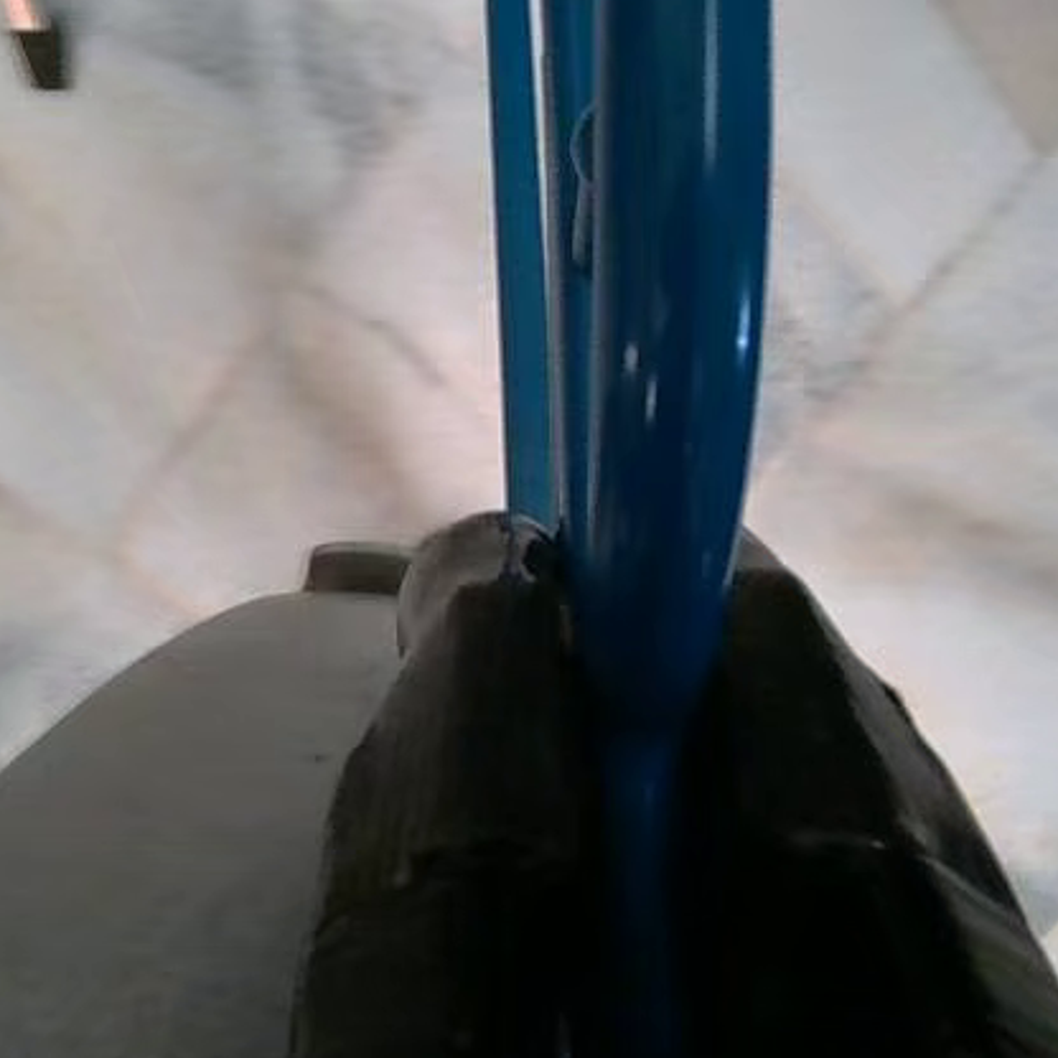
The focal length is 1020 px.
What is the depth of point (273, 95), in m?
0.576
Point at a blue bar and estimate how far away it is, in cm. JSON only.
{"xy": [649, 591], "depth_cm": 6.4}
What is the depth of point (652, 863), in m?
0.067
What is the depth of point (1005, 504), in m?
0.622
